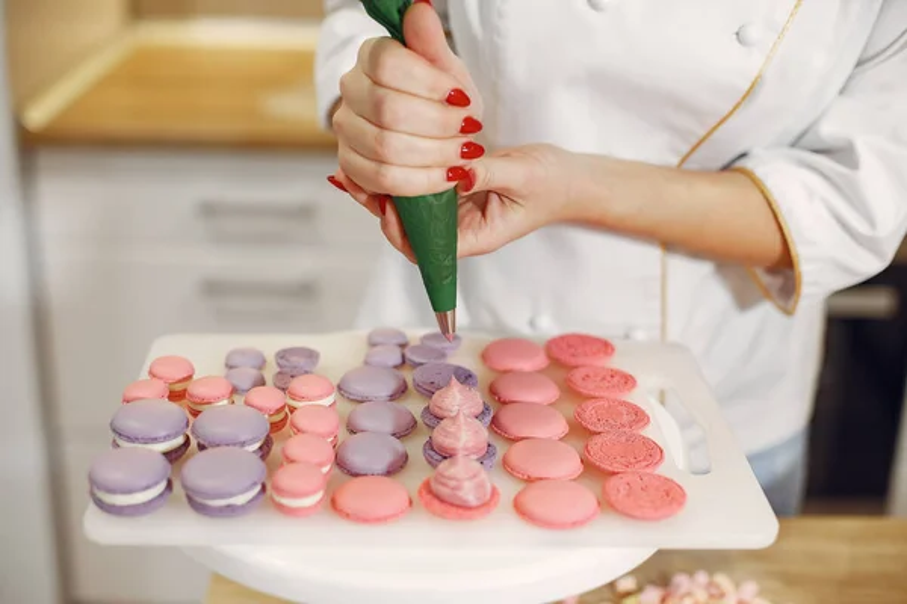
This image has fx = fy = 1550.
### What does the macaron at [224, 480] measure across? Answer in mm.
46 millimeters

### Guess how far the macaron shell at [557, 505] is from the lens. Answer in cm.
85.8 centimeters

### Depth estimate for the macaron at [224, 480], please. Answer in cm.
84.0 centimeters

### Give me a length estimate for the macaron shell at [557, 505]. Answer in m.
0.047 meters

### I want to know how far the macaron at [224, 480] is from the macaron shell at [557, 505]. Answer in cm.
18.3 centimeters

